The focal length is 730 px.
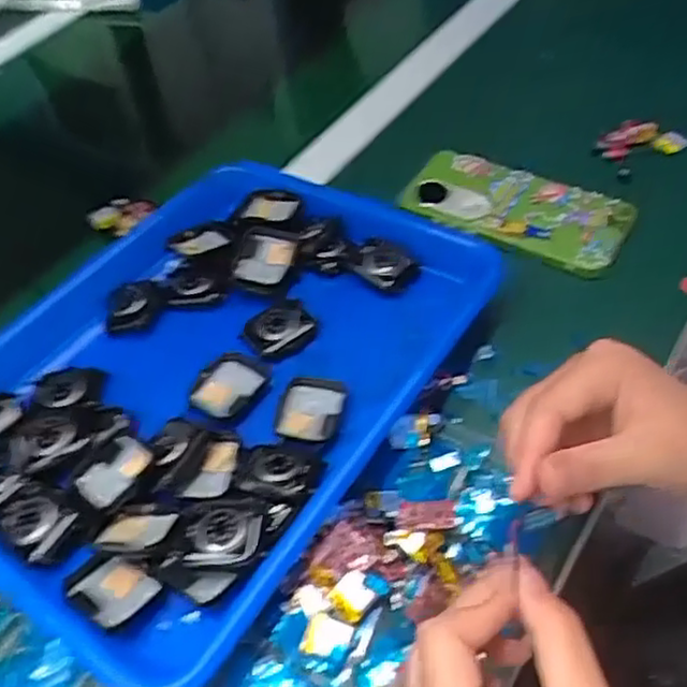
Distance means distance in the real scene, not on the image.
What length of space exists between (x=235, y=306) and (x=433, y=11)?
0.483 meters

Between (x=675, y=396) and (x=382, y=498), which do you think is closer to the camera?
(x=675, y=396)

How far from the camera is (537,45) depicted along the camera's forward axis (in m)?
0.656

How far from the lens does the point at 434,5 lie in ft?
2.534

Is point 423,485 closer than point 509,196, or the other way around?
point 423,485

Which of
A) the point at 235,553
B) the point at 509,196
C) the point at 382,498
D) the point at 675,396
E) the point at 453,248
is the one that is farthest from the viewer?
the point at 509,196

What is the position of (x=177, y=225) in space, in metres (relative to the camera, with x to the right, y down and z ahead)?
(-0.119, -0.084, 0.527)

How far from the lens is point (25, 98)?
1.306 m

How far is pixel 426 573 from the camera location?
36.3cm

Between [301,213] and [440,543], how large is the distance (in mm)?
250

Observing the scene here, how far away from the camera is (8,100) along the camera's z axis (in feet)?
4.233

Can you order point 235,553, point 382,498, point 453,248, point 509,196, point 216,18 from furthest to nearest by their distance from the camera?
1. point 216,18
2. point 509,196
3. point 453,248
4. point 382,498
5. point 235,553

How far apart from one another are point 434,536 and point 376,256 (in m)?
0.191

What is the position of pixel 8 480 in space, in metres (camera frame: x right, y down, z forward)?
(-0.183, 0.075, 0.400)

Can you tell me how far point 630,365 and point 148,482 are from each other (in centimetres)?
24.8

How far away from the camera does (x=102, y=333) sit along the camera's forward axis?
1.536ft

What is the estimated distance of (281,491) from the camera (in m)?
0.378

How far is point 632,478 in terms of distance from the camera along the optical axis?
0.311 meters

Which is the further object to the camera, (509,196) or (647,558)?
(647,558)

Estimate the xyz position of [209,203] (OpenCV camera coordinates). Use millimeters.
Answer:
(-98, -103, 539)

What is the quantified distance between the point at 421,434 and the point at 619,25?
0.458 meters

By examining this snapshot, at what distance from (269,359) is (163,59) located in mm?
866

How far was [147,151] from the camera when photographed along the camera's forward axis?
149.3 centimetres
